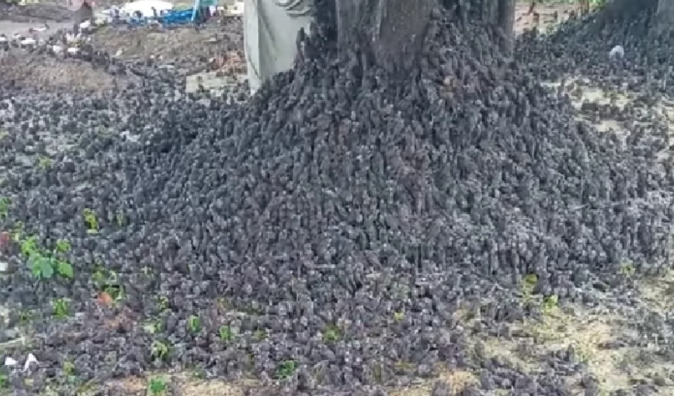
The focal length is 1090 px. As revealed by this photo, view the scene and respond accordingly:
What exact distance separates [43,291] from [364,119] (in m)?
2.04

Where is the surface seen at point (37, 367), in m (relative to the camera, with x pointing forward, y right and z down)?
(4.98, -1.37, 0.78)

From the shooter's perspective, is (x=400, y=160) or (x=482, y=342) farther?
(x=400, y=160)

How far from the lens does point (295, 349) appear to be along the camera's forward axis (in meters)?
5.03

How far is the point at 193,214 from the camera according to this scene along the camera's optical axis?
20.6ft

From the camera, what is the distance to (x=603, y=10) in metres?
11.2

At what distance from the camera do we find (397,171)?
618 cm

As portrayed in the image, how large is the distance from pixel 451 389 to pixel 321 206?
1608 mm

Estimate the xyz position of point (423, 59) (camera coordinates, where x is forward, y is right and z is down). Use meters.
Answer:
(6.57, 0.52, -0.83)

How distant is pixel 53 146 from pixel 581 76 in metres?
4.82

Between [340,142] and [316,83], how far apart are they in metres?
0.55

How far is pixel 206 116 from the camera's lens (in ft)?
25.8

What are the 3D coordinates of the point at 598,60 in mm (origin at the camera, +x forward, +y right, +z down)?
(10438, 2499, -1314)

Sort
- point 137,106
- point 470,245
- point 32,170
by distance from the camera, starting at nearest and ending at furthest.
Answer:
point 470,245, point 32,170, point 137,106

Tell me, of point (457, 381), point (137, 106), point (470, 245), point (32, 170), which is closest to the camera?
point (457, 381)

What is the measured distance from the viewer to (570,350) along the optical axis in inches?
200

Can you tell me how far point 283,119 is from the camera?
660cm

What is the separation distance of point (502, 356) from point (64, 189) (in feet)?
11.0

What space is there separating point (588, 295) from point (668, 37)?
550 centimetres

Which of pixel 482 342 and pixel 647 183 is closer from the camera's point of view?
pixel 482 342

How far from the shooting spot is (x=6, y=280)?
19.6 ft

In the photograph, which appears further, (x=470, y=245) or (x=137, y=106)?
(x=137, y=106)

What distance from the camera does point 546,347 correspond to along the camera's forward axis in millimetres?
5203
